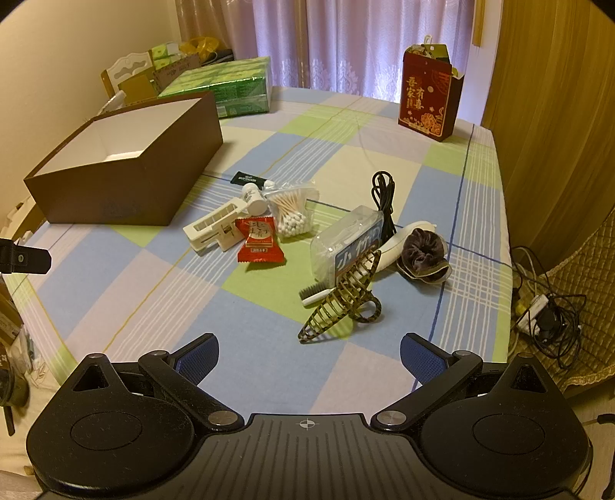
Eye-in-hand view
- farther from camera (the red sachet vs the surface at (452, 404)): the red sachet
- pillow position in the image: not in this picture
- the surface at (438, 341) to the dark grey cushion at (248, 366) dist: not visible
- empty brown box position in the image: (123, 181)
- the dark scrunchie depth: 28.3 centimetres
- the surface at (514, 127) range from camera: 51.6 centimetres
